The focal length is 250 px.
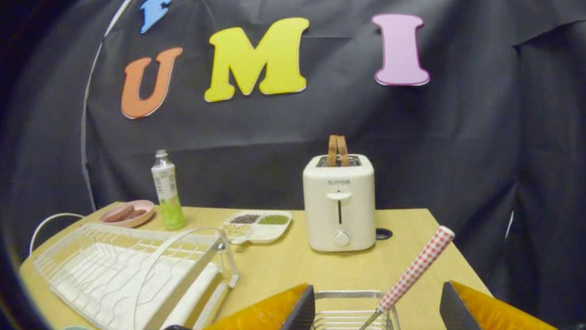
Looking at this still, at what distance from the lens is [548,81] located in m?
0.40

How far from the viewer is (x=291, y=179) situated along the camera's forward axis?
0.78 m

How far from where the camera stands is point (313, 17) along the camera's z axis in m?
0.71

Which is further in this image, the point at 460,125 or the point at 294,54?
the point at 294,54

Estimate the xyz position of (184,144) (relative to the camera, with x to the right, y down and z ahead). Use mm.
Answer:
(-399, -88, 850)

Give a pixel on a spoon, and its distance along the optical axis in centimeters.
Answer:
[415, 271], 12.2 centimeters

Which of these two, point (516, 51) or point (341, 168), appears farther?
point (516, 51)

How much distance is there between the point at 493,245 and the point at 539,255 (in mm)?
232

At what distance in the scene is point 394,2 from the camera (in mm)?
645

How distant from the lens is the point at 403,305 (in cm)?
25.4

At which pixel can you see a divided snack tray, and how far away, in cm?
[257, 225], 57.4 cm

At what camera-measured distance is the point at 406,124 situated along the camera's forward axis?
0.69 m

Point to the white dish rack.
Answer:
(129, 269)

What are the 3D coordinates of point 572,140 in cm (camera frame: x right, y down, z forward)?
(65.1, -10.2, 32.7)

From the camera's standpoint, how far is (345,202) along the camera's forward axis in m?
0.39

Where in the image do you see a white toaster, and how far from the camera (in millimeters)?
[339,203], 395 millimeters

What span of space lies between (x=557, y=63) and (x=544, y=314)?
2.829ft

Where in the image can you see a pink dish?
[127,213]

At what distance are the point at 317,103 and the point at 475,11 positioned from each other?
0.70 metres

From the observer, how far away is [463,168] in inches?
25.92

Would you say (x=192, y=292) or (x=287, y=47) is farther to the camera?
(x=287, y=47)

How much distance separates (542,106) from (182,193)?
123.2cm

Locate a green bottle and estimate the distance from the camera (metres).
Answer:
[167,192], 0.581 metres
